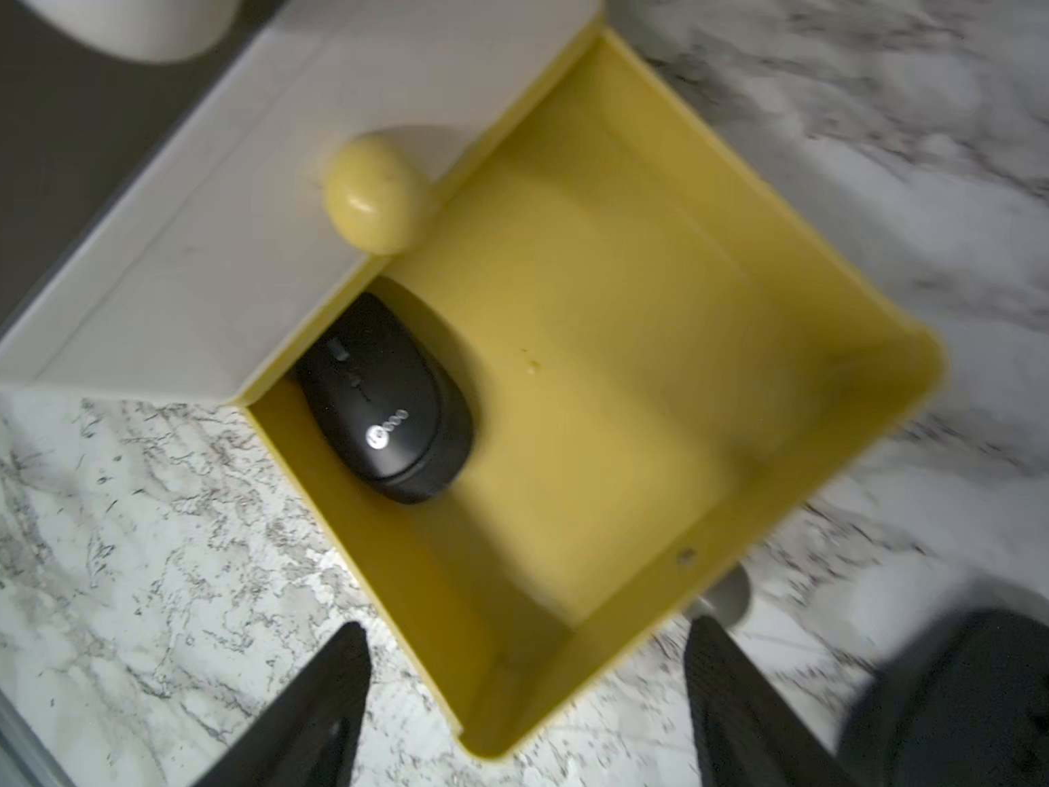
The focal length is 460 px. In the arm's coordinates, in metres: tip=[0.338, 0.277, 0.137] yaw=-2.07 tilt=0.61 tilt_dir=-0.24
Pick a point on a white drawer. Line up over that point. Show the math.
White drawer: pixel (166, 269)
Where the gripper would land: (566, 545)
Offset right in the image ~ -0.081 m
Offset up in the image ~ 0.078 m
Image right, in the arm's axes = (cos(yaw), sin(yaw)) = (cos(-2.07), sin(-2.07)) = (-0.479, -0.878)
Image up, in the arm's axes = (-sin(yaw), cos(yaw)) = (0.878, -0.479)
Move = offset right * image right + offset up * image up = -0.081 * (-0.479, -0.878) + 0.078 * (0.878, -0.479) = (0.107, 0.034) m
New position = tip + move = (0.338, 0.277) + (0.107, 0.034) = (0.445, 0.311) m
Distance to move = sqrt(0.107**2 + 0.034**2) = 0.112 m
Lined up before the move (within 0.02 m)? 0.112 >= 0.02, so no
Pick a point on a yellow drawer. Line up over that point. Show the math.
Yellow drawer: pixel (660, 352)
Where the gripper would land: (566, 545)
Offset right in the image ~ 0.045 m
Offset up in the image ~ 0.083 m
Image right, in the arm's axes = (cos(yaw), sin(yaw)) = (cos(-2.07), sin(-2.07)) = (-0.479, -0.878)
Image up, in the arm's axes = (-sin(yaw), cos(yaw)) = (0.878, -0.479)
Move = offset right * image right + offset up * image up = 0.045 * (-0.479, -0.878) + 0.083 * (0.878, -0.479) = (0.051, -0.079) m
New position = tip + move = (0.338, 0.277) + (0.051, -0.079) = (0.389, 0.198) m
Distance to move = sqrt(0.051**2 + (-0.079)**2) = 0.094 m
Lined up before the move (within 0.02 m)? 0.094 >= 0.02, so no
